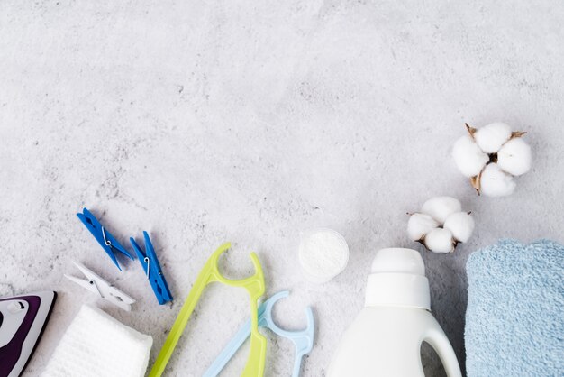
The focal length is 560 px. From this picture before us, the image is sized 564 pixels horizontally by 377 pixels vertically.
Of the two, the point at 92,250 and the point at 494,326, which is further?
the point at 92,250

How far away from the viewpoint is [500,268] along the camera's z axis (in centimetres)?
60

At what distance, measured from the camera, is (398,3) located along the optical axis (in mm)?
808

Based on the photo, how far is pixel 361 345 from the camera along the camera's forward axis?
2.13 ft

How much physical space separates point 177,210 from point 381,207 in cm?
29

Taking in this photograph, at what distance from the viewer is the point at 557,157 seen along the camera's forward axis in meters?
0.77

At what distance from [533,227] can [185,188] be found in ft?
1.60

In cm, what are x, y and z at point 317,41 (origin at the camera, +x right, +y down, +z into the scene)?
(5, -21, 82)

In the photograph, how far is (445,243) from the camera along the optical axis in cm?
71

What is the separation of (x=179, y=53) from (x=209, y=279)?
338 mm

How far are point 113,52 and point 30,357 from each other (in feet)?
1.51

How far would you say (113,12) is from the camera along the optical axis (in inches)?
33.6

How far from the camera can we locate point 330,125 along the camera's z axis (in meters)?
0.80

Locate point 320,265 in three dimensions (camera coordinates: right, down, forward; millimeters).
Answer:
(50, 101, 730)

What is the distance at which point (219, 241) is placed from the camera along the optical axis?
0.79 meters

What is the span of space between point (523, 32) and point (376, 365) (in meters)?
0.51

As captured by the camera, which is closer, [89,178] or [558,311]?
[558,311]

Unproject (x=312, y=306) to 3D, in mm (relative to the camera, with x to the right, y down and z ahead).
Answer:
(42, 162, 770)

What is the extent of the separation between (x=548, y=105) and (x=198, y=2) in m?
0.53

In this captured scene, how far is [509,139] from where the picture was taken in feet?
2.39
